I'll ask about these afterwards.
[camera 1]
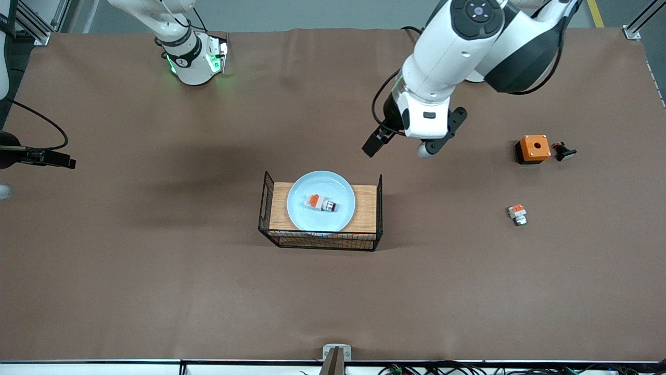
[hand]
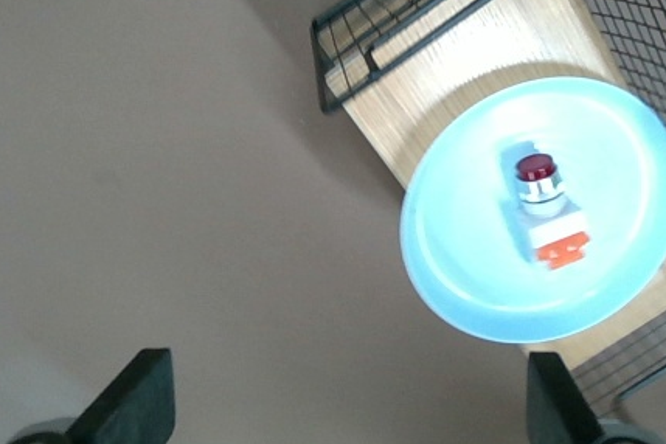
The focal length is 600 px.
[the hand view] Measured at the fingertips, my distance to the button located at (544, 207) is two hundred thirty-three millimetres.
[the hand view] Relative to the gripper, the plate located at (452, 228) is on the right.
